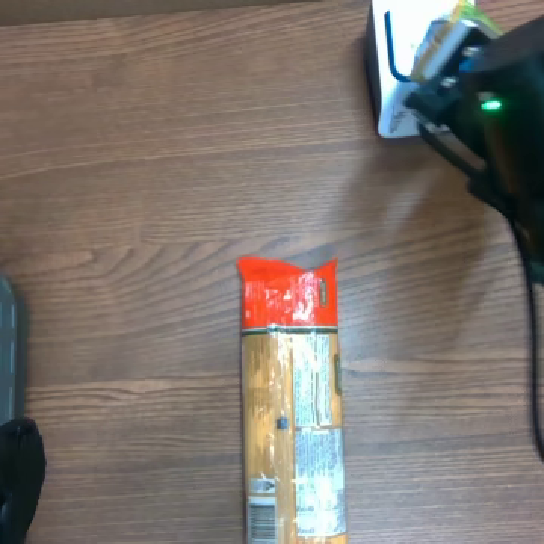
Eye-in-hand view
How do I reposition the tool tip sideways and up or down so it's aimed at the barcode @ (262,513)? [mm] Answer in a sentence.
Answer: For a straight-on approach to the barcode @ (262,513), shift the end effector 25 mm left and 274 mm down.
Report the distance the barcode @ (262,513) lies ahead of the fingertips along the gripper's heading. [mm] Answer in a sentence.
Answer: The fingertips would come level with the barcode @ (262,513) after a forward move of 198 mm.
